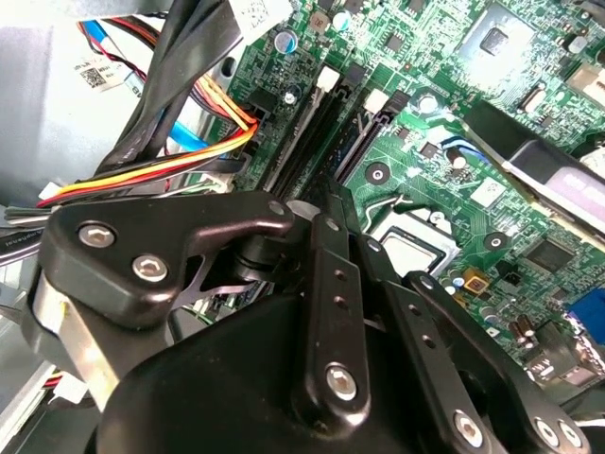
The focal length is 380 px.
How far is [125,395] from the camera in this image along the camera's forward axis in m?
0.06

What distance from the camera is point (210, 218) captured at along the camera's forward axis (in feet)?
0.32

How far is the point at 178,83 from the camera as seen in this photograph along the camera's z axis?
0.333 feet

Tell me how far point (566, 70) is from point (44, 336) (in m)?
0.20

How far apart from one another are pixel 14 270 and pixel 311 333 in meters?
0.17

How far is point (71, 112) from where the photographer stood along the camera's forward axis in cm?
19.8

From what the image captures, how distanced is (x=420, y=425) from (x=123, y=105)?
0.639ft

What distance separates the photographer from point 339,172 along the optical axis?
0.18 m

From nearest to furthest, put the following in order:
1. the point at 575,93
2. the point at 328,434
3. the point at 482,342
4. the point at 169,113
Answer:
the point at 328,434 < the point at 482,342 < the point at 169,113 < the point at 575,93

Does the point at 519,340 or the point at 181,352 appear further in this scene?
the point at 519,340

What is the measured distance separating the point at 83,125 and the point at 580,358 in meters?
0.30

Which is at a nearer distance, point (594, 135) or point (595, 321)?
point (594, 135)

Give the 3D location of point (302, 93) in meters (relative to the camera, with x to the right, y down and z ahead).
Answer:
(0.001, -0.057, 0.163)

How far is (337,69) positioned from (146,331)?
129 mm

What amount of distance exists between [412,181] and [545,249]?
82mm

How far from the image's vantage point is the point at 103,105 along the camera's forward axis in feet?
0.64

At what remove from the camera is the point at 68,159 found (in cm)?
21.2

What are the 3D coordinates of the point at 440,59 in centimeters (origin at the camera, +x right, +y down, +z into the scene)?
(5.7, -6.8, 15.3)

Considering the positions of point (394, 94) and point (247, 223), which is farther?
point (394, 94)

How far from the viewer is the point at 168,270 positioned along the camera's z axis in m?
0.07

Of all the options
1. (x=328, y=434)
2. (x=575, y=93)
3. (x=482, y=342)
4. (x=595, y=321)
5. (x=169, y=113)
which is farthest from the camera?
(x=595, y=321)

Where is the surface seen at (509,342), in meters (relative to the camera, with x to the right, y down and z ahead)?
(0.133, 0.076, 0.236)

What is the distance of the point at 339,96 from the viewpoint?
0.497ft
